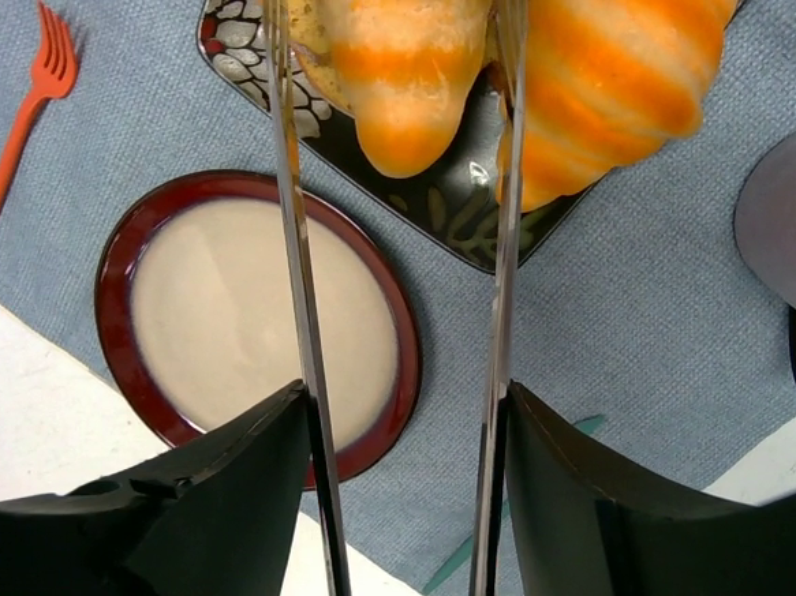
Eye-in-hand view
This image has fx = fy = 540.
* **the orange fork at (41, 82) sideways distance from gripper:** 20.9 cm to the left
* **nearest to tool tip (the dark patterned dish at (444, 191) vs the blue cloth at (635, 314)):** The dark patterned dish
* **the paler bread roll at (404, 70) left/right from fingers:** 0.3 cm to the left
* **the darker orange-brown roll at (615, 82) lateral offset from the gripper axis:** 7.1 cm to the right
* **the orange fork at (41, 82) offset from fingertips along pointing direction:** 20.9 cm
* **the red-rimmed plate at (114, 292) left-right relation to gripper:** Left
